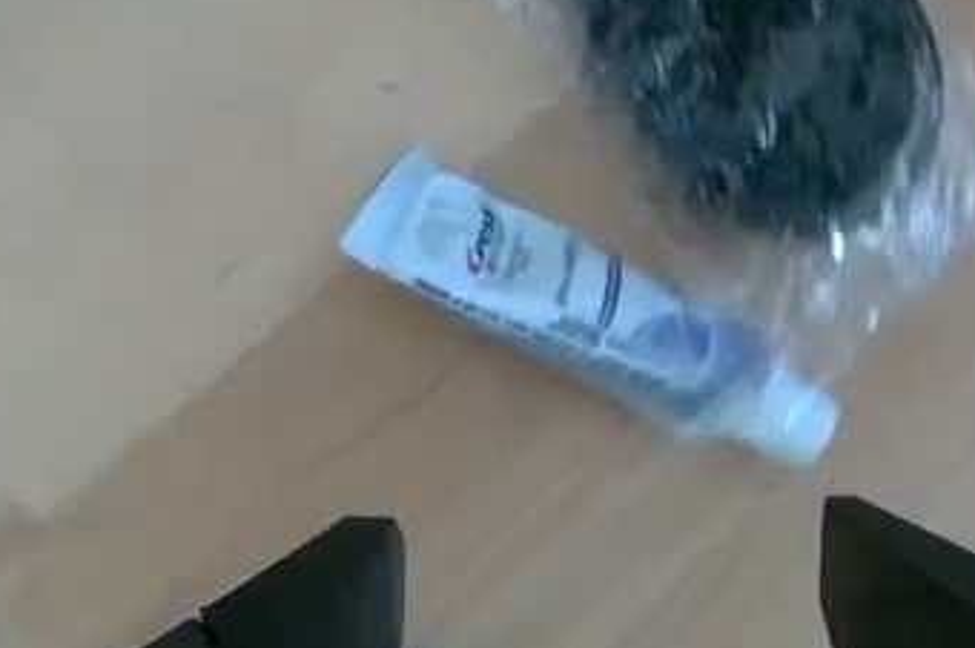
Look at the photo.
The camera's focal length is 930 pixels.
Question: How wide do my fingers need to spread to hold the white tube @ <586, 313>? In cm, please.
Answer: 2.1 cm

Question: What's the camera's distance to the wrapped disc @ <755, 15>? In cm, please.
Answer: 19.1 cm

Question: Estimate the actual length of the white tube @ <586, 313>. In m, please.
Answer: 0.100 m

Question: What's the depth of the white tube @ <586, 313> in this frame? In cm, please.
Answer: 16.4 cm

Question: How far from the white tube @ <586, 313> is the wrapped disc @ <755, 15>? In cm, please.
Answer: 7.8 cm

